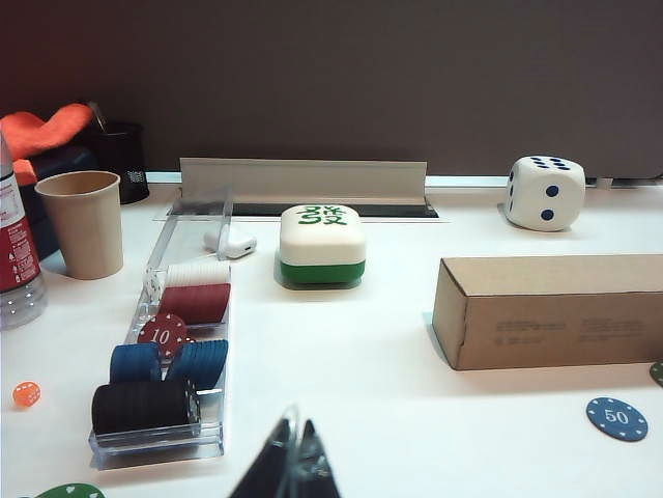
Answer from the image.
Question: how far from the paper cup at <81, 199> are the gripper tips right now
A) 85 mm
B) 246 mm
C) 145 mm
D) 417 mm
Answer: D)

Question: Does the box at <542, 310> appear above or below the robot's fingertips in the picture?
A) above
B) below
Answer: A)

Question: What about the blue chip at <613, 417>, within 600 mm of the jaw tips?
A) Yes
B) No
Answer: A)

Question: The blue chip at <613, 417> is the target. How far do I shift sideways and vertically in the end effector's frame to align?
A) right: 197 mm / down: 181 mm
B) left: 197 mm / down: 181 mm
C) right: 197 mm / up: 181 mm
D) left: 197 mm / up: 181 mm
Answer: A)

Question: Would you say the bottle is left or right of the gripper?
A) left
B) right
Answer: A)

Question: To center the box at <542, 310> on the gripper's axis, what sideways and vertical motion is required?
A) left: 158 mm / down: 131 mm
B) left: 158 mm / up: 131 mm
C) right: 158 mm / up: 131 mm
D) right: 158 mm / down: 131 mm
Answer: D)

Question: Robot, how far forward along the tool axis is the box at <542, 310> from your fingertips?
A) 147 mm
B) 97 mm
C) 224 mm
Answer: C)

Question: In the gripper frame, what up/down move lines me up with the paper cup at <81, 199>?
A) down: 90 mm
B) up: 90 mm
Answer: A)

